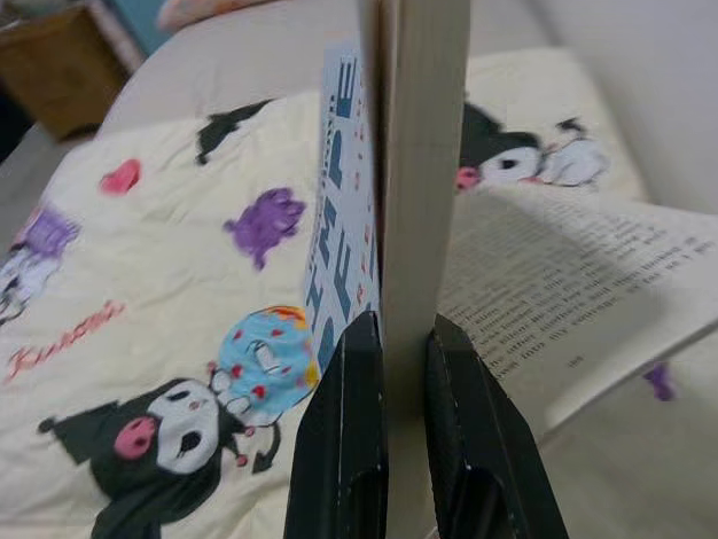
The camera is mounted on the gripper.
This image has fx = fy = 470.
Input: Tell me whether the spot at pixel (46, 413) is closer to the camera than the spot at pixel (613, 368). Answer in JSON.
Output: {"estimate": false}
Input: Say which is nearer to the lens: the spot at pixel (668, 495) or the spot at pixel (180, 365). Answer in JSON.
Output: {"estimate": "spot at pixel (668, 495)"}
Input: Q: distance between the spot at pixel (46, 413) and the spot at pixel (668, 495)? Answer in millimetres. Answer in JSON.
Output: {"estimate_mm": 562}
Input: Distance of the spot at pixel (471, 420) from the lens? Answer in millimetres. Answer in JSON.
Output: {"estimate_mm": 73}
Input: Range to the spot at pixel (449, 413)? Answer in millimetres. Answer in JSON.
Output: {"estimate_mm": 77}
